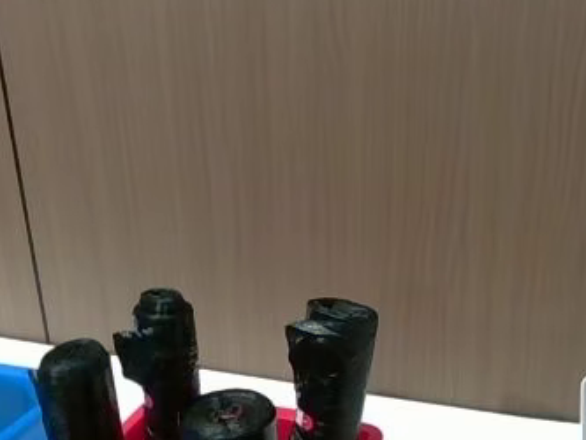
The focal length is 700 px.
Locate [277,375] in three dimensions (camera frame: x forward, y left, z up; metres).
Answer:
(0.678, 0.015, -0.155)

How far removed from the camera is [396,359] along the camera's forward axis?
0.629m

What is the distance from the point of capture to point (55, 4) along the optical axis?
652 mm

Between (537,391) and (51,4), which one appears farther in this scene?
(51,4)

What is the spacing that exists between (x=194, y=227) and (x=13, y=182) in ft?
0.675

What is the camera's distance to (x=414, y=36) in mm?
549

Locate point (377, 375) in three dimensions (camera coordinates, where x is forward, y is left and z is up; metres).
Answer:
(0.640, -0.080, -0.147)

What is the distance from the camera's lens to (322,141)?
1.963 feet

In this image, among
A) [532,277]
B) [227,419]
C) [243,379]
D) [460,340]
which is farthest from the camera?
[243,379]

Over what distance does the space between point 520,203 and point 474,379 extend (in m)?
0.167

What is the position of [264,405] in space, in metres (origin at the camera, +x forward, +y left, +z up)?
(0.320, 0.013, -0.087)

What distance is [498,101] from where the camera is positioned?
0.539 meters

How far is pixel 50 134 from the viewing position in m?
0.693

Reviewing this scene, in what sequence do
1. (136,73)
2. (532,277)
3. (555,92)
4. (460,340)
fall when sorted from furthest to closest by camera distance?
(136,73) → (460,340) → (532,277) → (555,92)

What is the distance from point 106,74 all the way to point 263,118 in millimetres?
157

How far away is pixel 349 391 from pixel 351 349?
0.028 m

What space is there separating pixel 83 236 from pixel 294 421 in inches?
14.27

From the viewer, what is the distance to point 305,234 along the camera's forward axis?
62.7 centimetres

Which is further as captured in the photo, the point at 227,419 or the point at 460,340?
the point at 460,340

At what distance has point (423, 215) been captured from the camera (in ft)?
1.917

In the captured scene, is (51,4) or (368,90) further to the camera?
(51,4)

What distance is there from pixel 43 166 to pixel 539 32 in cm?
47.7

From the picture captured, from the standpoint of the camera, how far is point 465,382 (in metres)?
0.612
